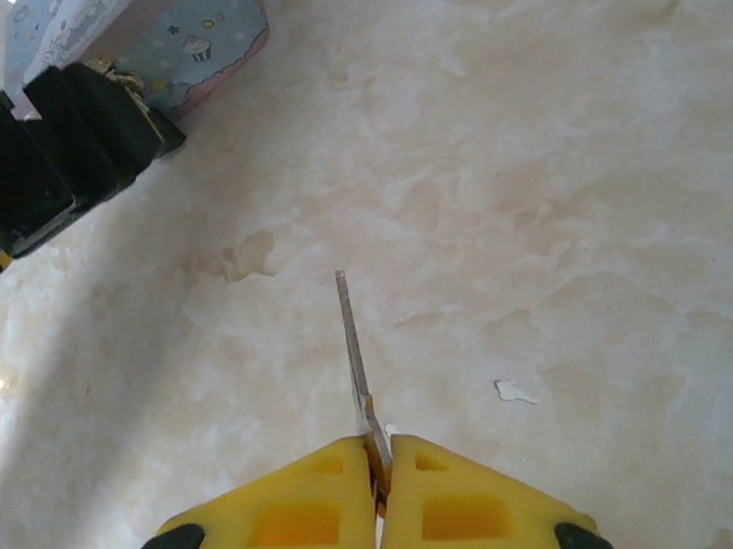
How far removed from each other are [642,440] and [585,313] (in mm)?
45

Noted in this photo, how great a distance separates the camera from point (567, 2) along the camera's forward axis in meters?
0.22

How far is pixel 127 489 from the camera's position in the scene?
12.04 inches

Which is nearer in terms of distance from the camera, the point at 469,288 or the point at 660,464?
the point at 660,464

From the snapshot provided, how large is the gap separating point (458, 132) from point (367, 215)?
0.06 m

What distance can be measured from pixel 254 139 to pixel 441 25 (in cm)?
12.5

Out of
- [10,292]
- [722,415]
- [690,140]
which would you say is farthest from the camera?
[10,292]

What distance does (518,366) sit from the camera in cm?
19.9

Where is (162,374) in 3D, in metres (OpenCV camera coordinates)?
(-0.119, 0.058, 0.312)

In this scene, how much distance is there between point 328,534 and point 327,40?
0.28 meters

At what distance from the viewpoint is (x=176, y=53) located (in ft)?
1.03

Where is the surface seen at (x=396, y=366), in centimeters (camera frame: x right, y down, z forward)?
(1.3, 3.9, 22.8)

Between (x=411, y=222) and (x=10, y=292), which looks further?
(x=10, y=292)

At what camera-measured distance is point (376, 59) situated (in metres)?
0.28

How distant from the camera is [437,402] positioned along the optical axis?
8.41 inches

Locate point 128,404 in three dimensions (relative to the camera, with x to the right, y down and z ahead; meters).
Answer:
(-0.144, 0.078, 0.323)

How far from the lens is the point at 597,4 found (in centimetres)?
21.4

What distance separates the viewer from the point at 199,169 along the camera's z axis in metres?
0.34

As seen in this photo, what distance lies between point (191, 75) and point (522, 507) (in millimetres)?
331

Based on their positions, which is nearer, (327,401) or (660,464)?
(660,464)

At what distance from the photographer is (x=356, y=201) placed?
10.26 inches

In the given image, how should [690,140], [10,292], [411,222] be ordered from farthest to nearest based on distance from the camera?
[10,292] → [411,222] → [690,140]

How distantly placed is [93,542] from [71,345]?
0.13 metres
